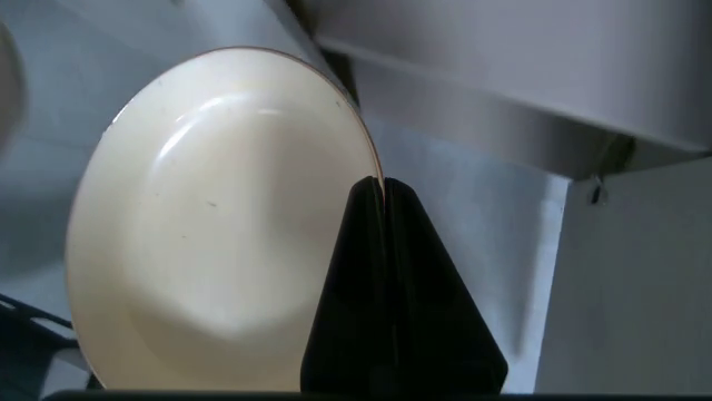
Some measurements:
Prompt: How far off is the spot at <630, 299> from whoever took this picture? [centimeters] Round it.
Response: Around 38 centimeters.

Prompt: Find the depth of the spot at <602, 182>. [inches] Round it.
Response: Around 20 inches.

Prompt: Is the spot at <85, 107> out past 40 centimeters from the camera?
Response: Yes.

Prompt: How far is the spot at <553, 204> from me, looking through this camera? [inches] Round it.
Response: Around 29 inches.

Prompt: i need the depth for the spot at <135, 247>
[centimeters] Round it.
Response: Around 19 centimeters.

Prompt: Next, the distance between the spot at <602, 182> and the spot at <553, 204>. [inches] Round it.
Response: Around 10 inches.

